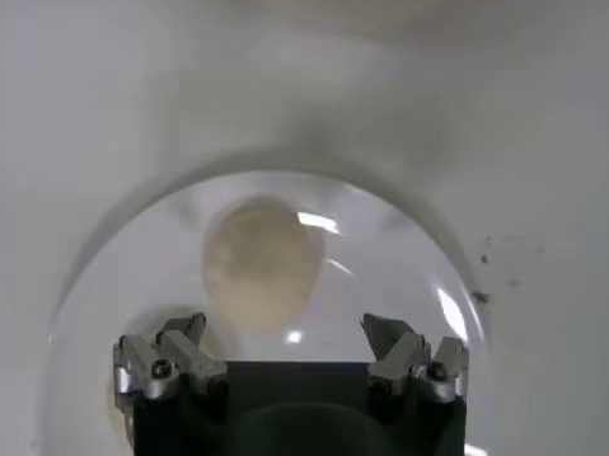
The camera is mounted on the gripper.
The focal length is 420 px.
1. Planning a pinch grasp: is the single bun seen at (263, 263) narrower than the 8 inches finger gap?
yes
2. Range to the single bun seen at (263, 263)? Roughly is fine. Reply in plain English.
Roughly 12 inches.
